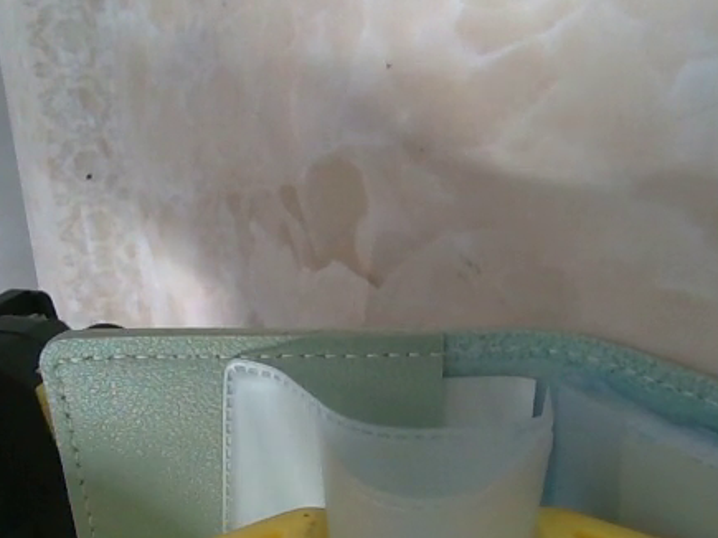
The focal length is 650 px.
Comparing the point at (45, 25) with the point at (448, 144), the nearer to the camera is the point at (448, 144).
The segment joining the point at (45, 25) and the point at (271, 413) has a length of 36.0 centimeters.
The photo places the point at (713, 448) at a depth of 7.5 centimeters.
In the comparison between the point at (454, 245) and the point at (644, 500), the closer to the camera is the point at (644, 500).
The distance from the camera to the point at (271, 413) is 10.0 centimeters.
